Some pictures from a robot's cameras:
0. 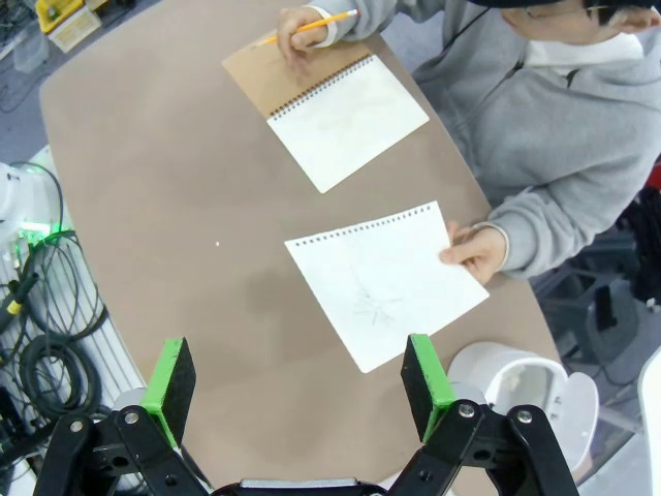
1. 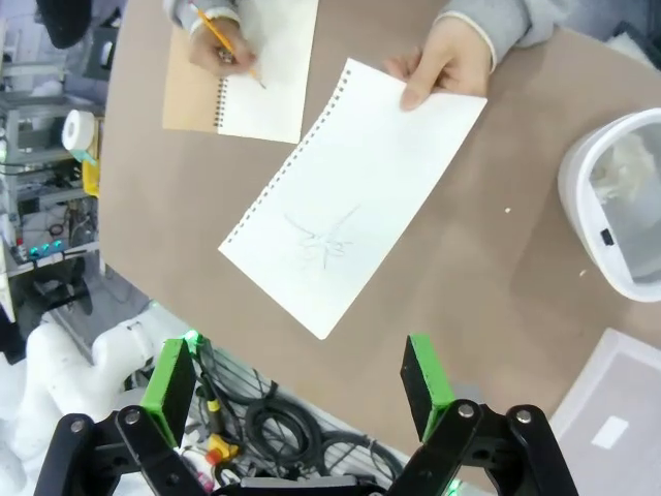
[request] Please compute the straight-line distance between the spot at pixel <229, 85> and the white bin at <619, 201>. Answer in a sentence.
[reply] The actual distance between the spot at pixel <229, 85> and the white bin at <619, 201> is close to 51.2 cm.
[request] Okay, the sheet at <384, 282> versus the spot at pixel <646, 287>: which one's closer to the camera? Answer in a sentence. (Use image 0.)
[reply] Of the sheet at <384, 282> and the spot at pixel <646, 287>, the lower depth value goes to the sheet at <384, 282>.
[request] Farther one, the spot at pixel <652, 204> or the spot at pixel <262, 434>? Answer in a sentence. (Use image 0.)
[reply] Between the spot at pixel <652, 204> and the spot at pixel <262, 434>, the more distant from the lens is the spot at pixel <652, 204>.
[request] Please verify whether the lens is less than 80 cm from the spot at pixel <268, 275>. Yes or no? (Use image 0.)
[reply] yes
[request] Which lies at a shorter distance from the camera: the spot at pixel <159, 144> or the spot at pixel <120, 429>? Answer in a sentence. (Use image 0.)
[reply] Comparing the spot at pixel <159, 144> with the spot at pixel <120, 429>, the nearer to the camera is the spot at pixel <120, 429>.
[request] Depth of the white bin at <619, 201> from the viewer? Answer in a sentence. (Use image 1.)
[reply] The distance from the camera to the white bin at <619, 201> is 29.4 cm.
